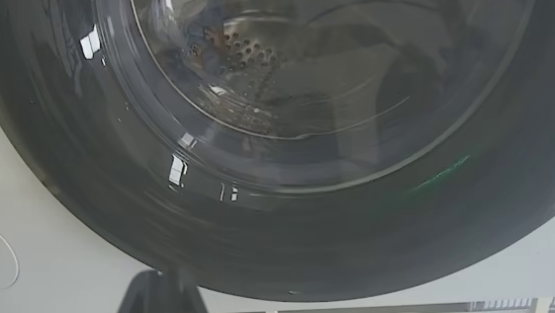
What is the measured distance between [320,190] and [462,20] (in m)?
0.149

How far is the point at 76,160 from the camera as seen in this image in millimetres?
363

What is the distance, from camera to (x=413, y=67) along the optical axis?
0.374m

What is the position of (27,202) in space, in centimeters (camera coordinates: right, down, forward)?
(-23.4, 4.3, 43.1)

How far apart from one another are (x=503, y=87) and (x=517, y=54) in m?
0.022

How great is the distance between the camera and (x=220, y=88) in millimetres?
394

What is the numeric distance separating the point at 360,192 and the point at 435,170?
2.11 inches

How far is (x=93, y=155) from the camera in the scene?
1.200 ft

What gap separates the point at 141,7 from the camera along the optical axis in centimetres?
37.0

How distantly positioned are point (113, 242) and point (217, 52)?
0.179 metres

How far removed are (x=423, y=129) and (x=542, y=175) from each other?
0.082 meters

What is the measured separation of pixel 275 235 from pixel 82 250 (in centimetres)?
19.9

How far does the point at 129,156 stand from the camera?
379 millimetres

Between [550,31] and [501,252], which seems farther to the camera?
[501,252]

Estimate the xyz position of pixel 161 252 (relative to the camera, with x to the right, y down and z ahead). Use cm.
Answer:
(-9.6, 8.2, 40.0)

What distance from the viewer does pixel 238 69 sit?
388 mm

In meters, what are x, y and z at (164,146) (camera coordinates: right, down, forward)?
(-0.091, -0.008, 0.398)

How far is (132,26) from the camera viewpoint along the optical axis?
1.231 ft

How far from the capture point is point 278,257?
403 millimetres
